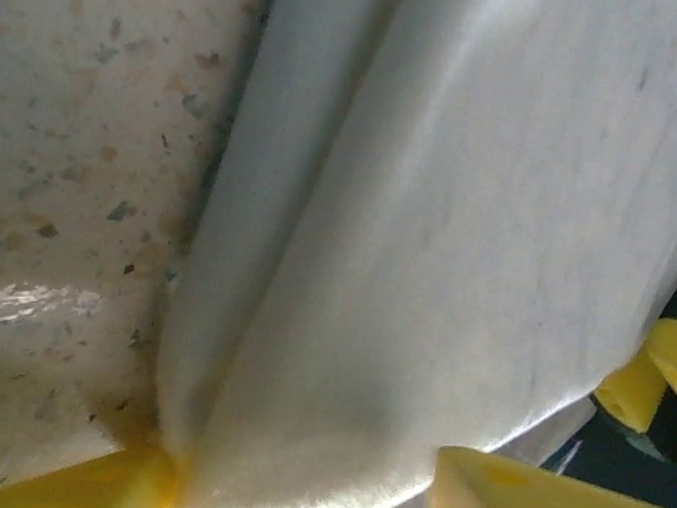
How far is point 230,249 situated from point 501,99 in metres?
0.058

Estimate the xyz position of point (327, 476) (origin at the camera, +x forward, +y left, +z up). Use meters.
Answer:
(0.106, 0.002, -0.042)

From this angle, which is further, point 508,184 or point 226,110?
point 508,184

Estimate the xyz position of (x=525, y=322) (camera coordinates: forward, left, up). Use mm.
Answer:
(160, -52, -19)

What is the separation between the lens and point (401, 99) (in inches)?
3.17

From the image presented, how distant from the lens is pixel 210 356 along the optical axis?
0.269 feet

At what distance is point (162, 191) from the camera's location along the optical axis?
6.9cm

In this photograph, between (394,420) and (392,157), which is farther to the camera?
(394,420)

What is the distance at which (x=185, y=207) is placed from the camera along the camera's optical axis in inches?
2.88

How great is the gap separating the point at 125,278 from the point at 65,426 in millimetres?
24

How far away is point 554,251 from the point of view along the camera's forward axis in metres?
0.158

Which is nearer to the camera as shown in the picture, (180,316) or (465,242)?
(180,316)

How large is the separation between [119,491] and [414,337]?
0.207 feet

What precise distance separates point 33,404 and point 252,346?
0.031 metres

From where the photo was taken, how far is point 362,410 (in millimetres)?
108

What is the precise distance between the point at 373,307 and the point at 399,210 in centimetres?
1.8

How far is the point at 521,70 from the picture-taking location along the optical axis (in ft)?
0.345

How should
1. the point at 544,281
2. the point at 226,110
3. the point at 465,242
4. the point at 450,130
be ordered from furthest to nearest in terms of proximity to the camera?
1. the point at 544,281
2. the point at 465,242
3. the point at 450,130
4. the point at 226,110

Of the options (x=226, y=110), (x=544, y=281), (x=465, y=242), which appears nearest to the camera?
(x=226, y=110)

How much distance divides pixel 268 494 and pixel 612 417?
24.7cm

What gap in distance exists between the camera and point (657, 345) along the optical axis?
226 millimetres

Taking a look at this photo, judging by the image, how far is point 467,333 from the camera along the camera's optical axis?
133 mm

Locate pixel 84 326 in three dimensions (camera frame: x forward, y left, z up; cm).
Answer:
(7.0, 3.3, -0.9)
